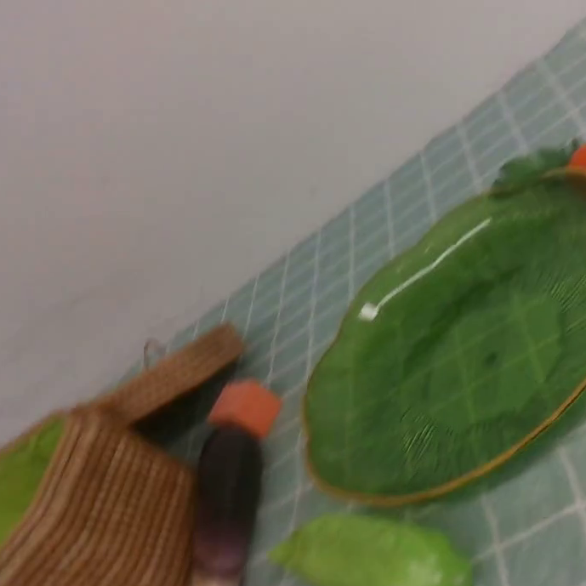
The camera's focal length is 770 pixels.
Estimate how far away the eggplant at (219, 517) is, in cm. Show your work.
True size ≈ 4.0 cm
Endpoints: (194, 515), (255, 522)
Size in the image = √((255 - 194)² + (522 - 515)²) = 61 px
Depth = focal length · true size / size in the image = 770 · 4.0 / 61 = 50.5 cm
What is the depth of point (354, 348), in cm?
52.9
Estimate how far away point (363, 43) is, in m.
0.717
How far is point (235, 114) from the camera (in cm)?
75.4
